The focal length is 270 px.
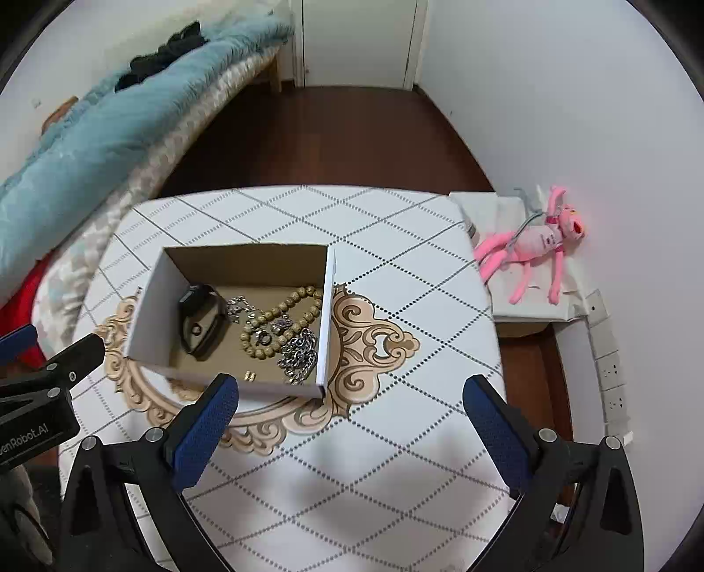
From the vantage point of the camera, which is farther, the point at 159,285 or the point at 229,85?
the point at 229,85

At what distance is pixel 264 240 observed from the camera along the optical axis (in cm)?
31.6

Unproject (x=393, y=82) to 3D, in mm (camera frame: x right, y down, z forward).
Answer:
(341, -1679, 1588)

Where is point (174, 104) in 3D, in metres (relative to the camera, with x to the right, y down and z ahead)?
(-0.421, -0.470, 0.423)

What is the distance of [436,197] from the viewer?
369 millimetres

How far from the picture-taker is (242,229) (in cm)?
32.3

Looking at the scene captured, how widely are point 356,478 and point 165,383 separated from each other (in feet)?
0.696

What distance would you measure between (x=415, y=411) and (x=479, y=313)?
0.132 metres

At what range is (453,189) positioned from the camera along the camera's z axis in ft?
3.473

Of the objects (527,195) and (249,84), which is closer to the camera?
(527,195)

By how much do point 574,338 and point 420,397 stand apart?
65.7cm

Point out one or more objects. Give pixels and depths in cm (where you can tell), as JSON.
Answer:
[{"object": "black wristband", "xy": [200, 321], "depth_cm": 26.1}, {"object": "pink plush toy", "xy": [533, 242], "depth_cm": 59.1}, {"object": "silver chain", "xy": [299, 352]}, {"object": "tan beaded necklace", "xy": [282, 317]}]

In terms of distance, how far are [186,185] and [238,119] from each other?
675mm

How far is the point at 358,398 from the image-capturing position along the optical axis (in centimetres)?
23.7

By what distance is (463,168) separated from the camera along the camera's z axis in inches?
45.28

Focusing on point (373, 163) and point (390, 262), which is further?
point (373, 163)

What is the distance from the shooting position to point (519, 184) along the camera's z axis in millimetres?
769

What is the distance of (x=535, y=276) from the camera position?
24.47 inches
